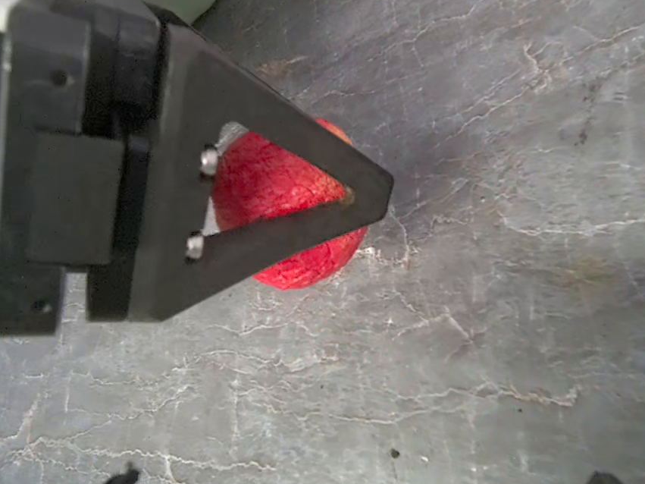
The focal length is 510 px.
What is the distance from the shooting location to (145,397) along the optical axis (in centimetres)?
29.0

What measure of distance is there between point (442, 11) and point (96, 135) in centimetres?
18.3

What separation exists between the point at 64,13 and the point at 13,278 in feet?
0.173

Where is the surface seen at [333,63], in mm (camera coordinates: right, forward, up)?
(7, 273, 91)

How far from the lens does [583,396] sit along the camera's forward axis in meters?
0.167

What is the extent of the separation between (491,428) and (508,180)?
8.8 cm

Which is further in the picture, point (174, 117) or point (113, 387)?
point (113, 387)

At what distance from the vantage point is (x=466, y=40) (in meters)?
0.227

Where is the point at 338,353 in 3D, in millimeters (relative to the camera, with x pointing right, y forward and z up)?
(8, 226, -45)

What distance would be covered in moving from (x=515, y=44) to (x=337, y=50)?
9.8 cm

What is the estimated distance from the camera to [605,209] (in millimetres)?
176

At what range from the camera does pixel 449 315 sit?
0.200m

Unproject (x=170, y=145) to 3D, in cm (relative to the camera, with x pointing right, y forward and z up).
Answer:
(-3.5, 12.0, 2.1)

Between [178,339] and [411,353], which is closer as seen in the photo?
[411,353]

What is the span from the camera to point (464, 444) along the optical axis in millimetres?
186

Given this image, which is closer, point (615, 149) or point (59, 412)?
point (615, 149)

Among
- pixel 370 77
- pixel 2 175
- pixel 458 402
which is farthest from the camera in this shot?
pixel 370 77

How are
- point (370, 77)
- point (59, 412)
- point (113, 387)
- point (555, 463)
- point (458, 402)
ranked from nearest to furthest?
point (555, 463), point (458, 402), point (370, 77), point (113, 387), point (59, 412)

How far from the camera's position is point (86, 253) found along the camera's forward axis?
0.116 m

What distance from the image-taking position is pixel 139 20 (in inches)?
4.57

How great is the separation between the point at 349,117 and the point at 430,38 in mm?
54

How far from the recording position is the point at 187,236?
132 millimetres

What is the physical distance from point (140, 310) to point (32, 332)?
0.077 feet
